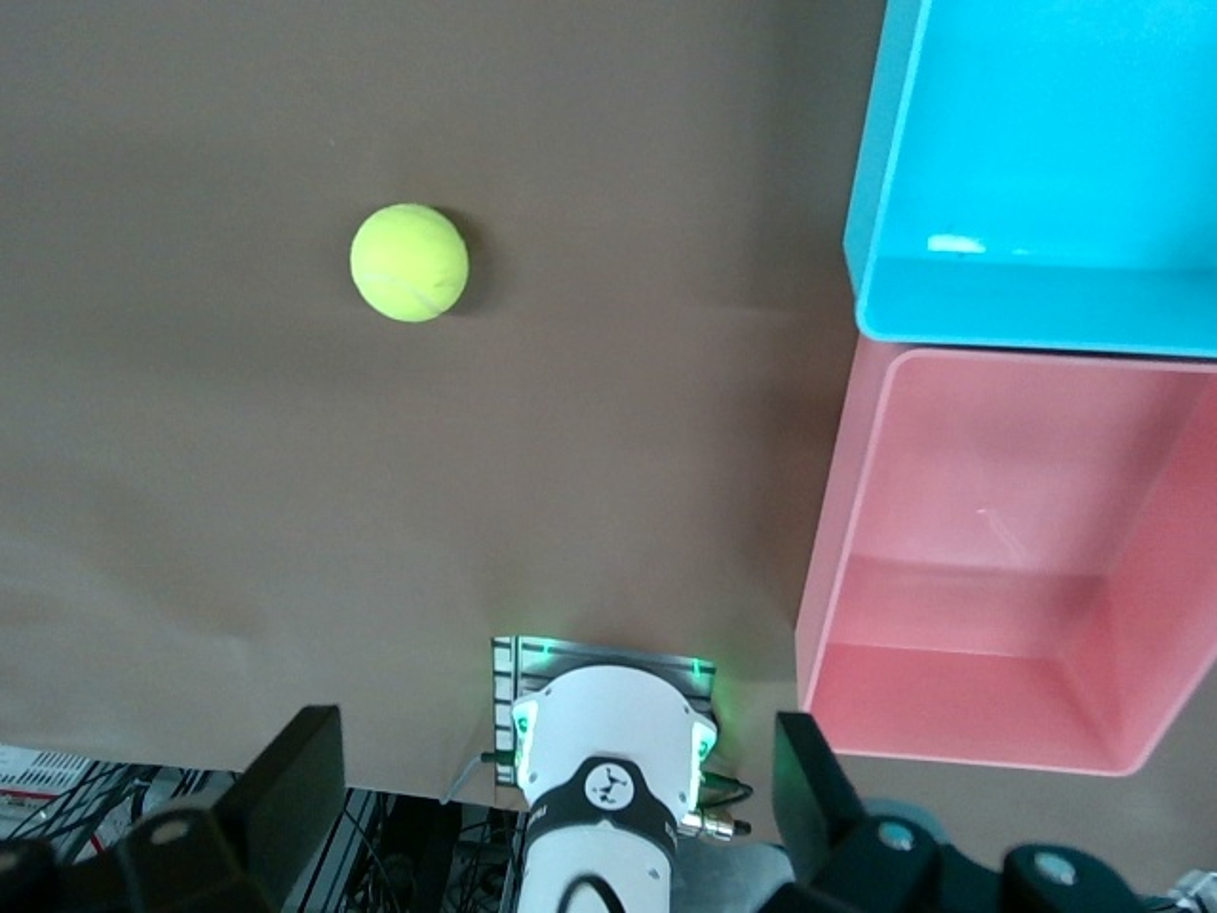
Operator: With columns numbered from the right edge, is the column shift that would bring the yellow-green tennis ball to the centre negative or positive?
Robot: negative
Operator: If the wrist turned the camera away from the yellow-green tennis ball, would it be turning left or right?
Robot: right
